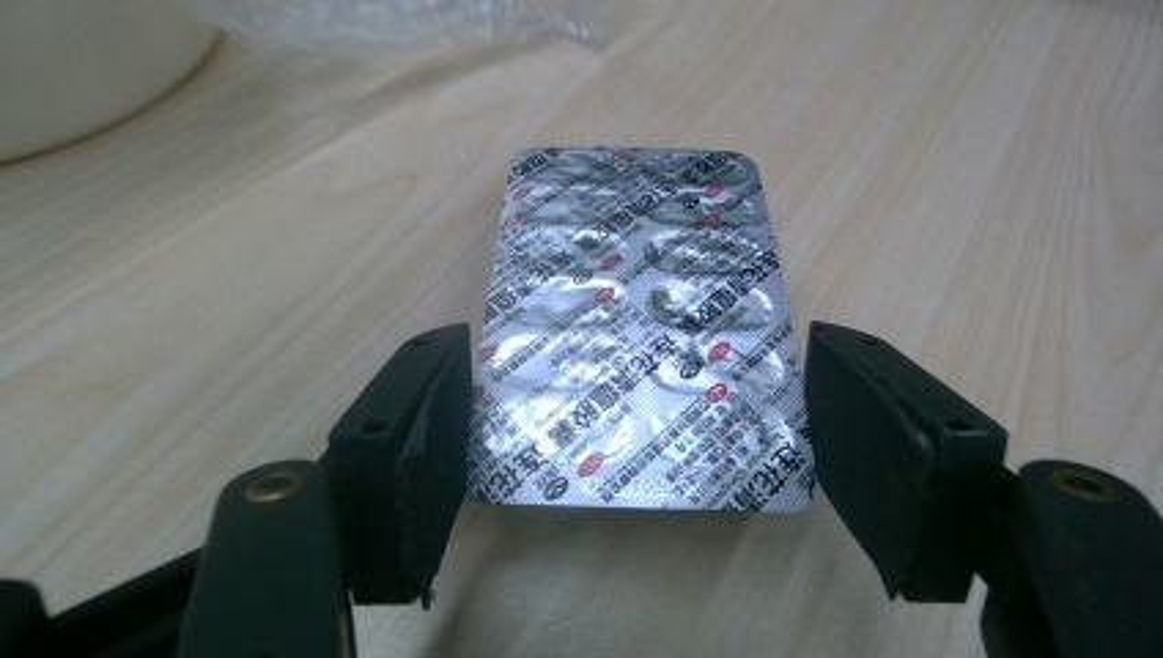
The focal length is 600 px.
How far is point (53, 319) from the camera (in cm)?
12.9
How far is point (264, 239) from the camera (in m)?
0.144
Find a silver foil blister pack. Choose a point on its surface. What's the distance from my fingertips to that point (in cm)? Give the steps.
Where the fingertips would meet: at (635, 363), depth ≈ 11.2 cm
Silver foil blister pack: at (640, 412), depth ≈ 9.2 cm
Ahead = object depth − fingertip depth = 9.2 − 11.2 = -2.0 cm
Right of the fingertips ≈ -0.1 cm
Down from the fingertips ≈ 0.6 cm
Straight-line distance = √(ahead² + right² + down²) = √((-2.0)² + (-0.1)² + 0.6²) = 2.1 cm
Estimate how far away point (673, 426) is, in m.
0.091
